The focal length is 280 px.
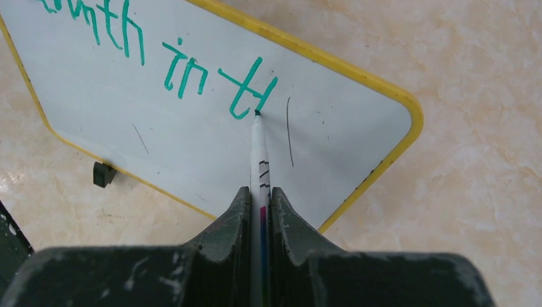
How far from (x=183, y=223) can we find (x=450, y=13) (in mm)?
404

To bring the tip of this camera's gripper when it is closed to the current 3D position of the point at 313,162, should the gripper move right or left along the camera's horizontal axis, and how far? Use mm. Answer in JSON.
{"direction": "right", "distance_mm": 33}

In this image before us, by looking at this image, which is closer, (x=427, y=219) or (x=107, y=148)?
(x=107, y=148)

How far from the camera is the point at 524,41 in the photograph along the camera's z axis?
32.7 cm

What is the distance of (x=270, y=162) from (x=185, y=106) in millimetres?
73

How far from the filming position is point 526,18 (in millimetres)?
328

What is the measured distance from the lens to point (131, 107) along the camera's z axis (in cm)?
21.9

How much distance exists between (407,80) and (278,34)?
244 mm

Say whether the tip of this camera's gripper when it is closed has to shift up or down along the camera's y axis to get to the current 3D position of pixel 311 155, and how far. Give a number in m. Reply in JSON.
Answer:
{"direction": "up", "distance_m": 0.021}

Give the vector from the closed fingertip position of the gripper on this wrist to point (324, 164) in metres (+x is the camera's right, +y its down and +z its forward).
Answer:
(0.040, -0.015, 0.037)

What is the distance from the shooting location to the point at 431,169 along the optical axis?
32.3 cm

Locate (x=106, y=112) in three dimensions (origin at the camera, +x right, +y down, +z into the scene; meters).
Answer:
(-0.142, -0.037, 0.236)

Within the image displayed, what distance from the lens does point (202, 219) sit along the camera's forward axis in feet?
1.050

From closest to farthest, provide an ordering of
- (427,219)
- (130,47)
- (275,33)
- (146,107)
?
(275,33) → (130,47) → (146,107) → (427,219)

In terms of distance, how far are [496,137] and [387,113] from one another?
0.271m

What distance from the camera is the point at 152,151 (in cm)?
24.9

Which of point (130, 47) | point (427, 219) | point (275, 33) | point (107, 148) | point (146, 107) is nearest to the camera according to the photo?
point (275, 33)

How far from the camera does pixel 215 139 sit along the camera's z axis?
0.209m

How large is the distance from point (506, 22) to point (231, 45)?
1.197ft

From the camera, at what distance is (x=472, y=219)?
32.1 centimetres

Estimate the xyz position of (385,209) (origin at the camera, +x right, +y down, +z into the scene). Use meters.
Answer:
(0.133, 0.063, 0.321)

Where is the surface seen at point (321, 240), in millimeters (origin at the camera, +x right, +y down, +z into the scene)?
(15, 24, 79)

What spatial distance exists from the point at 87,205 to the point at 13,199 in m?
0.088

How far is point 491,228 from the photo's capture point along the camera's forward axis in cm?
32.1

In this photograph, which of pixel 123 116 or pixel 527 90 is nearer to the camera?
pixel 123 116

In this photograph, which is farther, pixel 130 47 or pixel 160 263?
pixel 130 47

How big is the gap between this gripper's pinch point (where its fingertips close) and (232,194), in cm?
10.6
